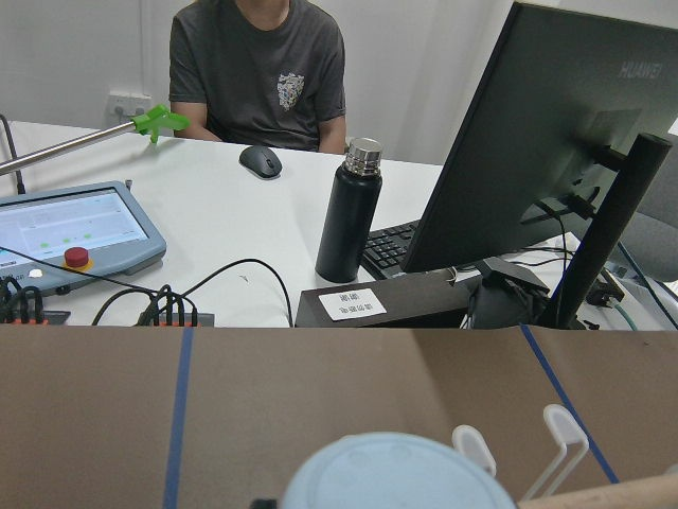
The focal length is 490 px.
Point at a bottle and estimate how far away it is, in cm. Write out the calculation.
Position in the image: (356, 186)
Endpoints: (329, 205), (372, 215)
Size in pixels = sqrt((372 - 329)^2 + (215 - 205)^2) = 44 px
Physical size: about 6.5 cm
Distance from the camera = focal length * physical size / size in pixels = 490 * 6.5 / 44 = 72.4 cm
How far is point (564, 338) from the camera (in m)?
0.614
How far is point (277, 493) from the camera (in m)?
0.387
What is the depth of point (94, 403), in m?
0.419
